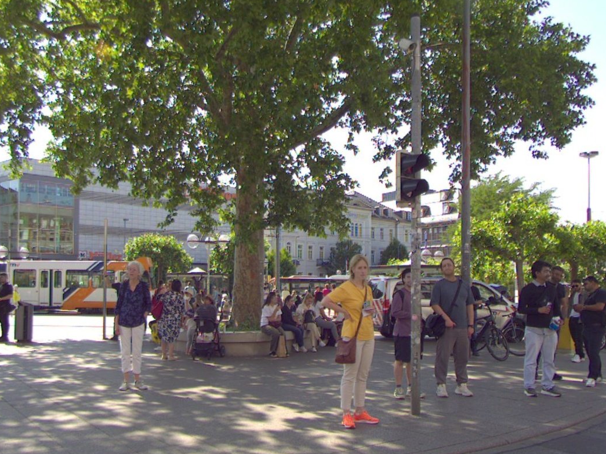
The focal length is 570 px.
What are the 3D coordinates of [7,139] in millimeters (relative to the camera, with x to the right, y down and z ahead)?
(-9890, -2816, 18529)

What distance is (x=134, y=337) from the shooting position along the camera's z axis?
7.90 m

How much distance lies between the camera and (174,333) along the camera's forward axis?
12039mm

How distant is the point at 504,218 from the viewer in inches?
1030

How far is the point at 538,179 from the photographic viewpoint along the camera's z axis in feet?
223

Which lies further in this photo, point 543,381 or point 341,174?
point 341,174

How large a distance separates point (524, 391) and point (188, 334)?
22.8 feet

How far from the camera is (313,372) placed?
30.2 ft

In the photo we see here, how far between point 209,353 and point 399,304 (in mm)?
5054

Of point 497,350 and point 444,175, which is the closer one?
point 497,350

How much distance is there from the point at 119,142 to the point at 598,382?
9.35 m

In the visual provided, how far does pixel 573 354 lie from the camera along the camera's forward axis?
12.6m

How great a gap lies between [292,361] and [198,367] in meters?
2.04

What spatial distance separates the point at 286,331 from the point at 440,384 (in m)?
5.59

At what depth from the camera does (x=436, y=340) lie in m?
8.01

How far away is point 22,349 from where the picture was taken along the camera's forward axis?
37.3ft

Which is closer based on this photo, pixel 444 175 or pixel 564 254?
pixel 444 175

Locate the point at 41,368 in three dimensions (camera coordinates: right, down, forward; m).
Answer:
(-4.38, 2.26, 9.05)

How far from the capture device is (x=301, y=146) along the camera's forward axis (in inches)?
467

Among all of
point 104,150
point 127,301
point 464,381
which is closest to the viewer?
point 127,301

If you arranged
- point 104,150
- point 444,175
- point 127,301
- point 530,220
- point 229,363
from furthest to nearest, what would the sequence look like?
point 530,220
point 444,175
point 104,150
point 229,363
point 127,301

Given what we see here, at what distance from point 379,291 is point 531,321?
8.64 meters

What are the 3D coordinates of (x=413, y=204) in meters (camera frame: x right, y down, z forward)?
(1.26, -0.24, 6.82)
